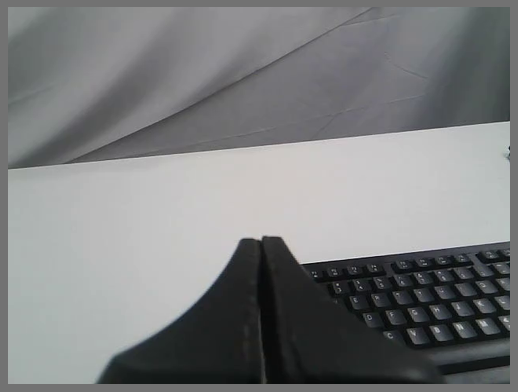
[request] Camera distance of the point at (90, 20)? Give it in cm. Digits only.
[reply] 75.4
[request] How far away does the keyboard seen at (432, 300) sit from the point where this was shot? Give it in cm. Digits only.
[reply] 32.8
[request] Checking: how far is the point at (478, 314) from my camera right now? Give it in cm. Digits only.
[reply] 31.8
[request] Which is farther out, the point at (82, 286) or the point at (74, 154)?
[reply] point at (74, 154)
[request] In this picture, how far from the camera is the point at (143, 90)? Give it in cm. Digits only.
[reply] 86.9
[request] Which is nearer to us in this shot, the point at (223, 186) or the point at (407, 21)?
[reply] point at (223, 186)
